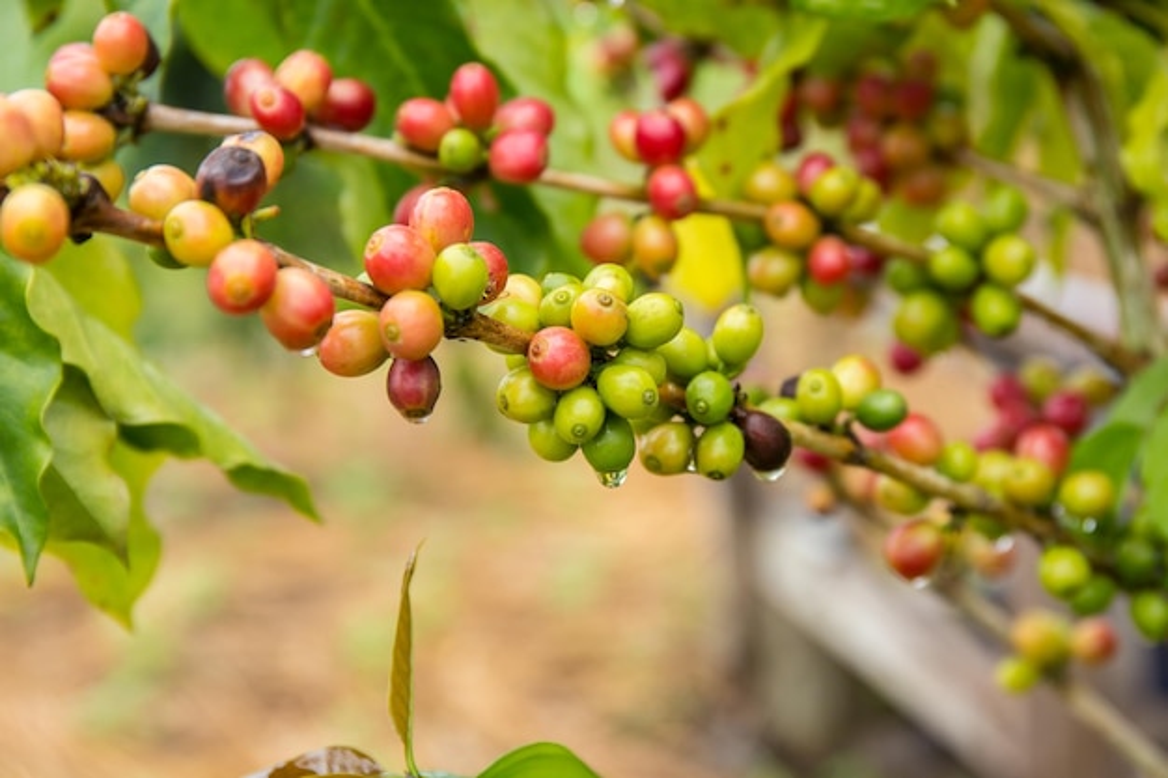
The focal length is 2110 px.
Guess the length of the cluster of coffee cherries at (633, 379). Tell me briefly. About 6.0 cm.
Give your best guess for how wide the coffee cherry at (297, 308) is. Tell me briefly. My estimate is 1.4 cm.
